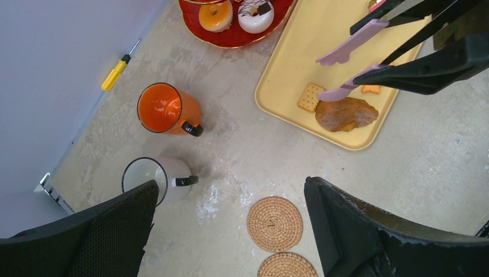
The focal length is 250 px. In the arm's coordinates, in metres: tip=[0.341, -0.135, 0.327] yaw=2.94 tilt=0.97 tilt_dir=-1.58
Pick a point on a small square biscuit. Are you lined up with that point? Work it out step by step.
Small square biscuit: at (308, 102)
Where the gripper would land if lowered straight down: (289, 173)
Gap right in the picture ≈ 0.035 m
Gap up in the picture ≈ 0.124 m
Picture right, in the arm's axes = (cos(yaw), sin(yaw)) = (cos(2.94), sin(2.94)) = (-0.980, 0.200)
Picture up, in the arm's axes = (-sin(yaw), cos(yaw)) = (-0.200, -0.980)
Move = gap right · picture right + gap up · picture up = 0.035 · (-0.980, 0.200) + 0.124 · (-0.200, -0.980) = (-0.059, -0.115) m
Goal = tip + move = (0.341, -0.135) + (-0.059, -0.115) = (0.282, -0.250) m
Length of the move = √((-0.059)² + (-0.115)²) = 0.129 m
Lined up (within 0.02 m)? 0.129 ≥ 0.02, so no
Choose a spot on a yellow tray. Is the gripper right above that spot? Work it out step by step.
Yellow tray: at (316, 31)
Where the gripper would land if lowered straight down: (289, 173)
Gap right in the picture ≈ 0.054 m
Gap up in the picture ≈ 0.256 m
Picture right, in the arm's axes = (cos(yaw), sin(yaw)) = (cos(2.94), sin(2.94)) = (-0.980, 0.200)
Picture up, in the arm's axes = (-sin(yaw), cos(yaw)) = (-0.200, -0.980)
Move = gap right · picture right + gap up · picture up = 0.054 · (-0.980, 0.200) + 0.256 · (-0.200, -0.980) = (-0.104, -0.240) m
Goal = tip + move = (0.341, -0.135) + (-0.104, -0.240) = (0.237, -0.375) m
Length of the move = √((-0.104)² + (-0.240)²) = 0.262 m
Lined up (within 0.02 m)? 0.262 ≥ 0.02, so no
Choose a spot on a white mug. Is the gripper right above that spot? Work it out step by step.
White mug: at (167, 170)
Where the gripper would land if lowered straight down: (289, 173)
Gap right in the picture ≈ -0.190 m
Gap up in the picture ≈ 0.005 m
Picture right, in the arm's axes = (cos(yaw), sin(yaw)) = (cos(2.94), sin(2.94)) = (-0.980, 0.200)
Picture up, in the arm's axes = (-sin(yaw), cos(yaw)) = (-0.200, -0.980)
Move = gap right · picture right + gap up · picture up = -0.190 · (-0.980, 0.200) + 0.005 · (-0.200, -0.980) = (0.185, -0.043) m
Goal = tip + move = (0.341, -0.135) + (0.185, -0.043) = (0.526, -0.178) m
Length of the move = √(0.185² + (-0.043)²) = 0.190 m
Lined up (within 0.02 m)? 0.190 ≥ 0.02, so no
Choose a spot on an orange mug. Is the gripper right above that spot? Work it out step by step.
Orange mug: at (168, 109)
Where the gripper would land if lowered straight down: (289, 173)
Gap right in the picture ≈ -0.231 m
Gap up in the picture ≈ 0.123 m
Picture right, in the arm's axes = (cos(yaw), sin(yaw)) = (cos(2.94), sin(2.94)) = (-0.980, 0.200)
Picture up, in the arm's axes = (-sin(yaw), cos(yaw)) = (-0.200, -0.980)
Move = gap right · picture right + gap up · picture up = -0.231 · (-0.980, 0.200) + 0.123 · (-0.200, -0.980) = (0.202, -0.167) m
Goal = tip + move = (0.341, -0.135) + (0.202, -0.167) = (0.543, -0.302) m
Length of the move = √(0.202² + (-0.167)²) = 0.262 m
Lined up (within 0.02 m)? 0.262 ≥ 0.02, so no
